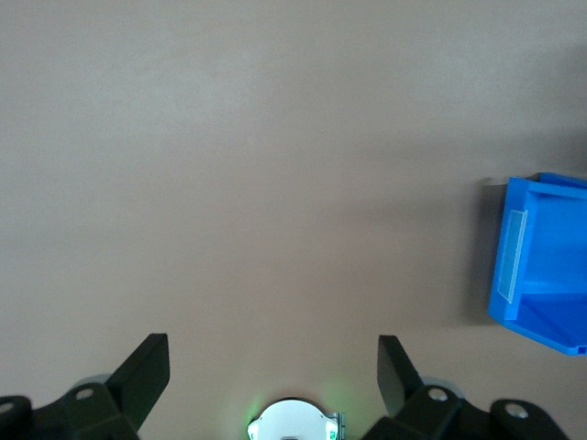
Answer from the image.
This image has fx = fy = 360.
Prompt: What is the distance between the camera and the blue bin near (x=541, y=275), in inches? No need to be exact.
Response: 24

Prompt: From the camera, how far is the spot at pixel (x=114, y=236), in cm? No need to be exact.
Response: 64

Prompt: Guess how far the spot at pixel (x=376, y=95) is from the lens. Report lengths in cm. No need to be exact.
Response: 55

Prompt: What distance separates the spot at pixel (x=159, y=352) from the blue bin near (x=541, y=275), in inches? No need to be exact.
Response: 27

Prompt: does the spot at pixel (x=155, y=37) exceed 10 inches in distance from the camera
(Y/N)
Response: Y.

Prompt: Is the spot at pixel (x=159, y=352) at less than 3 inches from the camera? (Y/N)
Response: N.

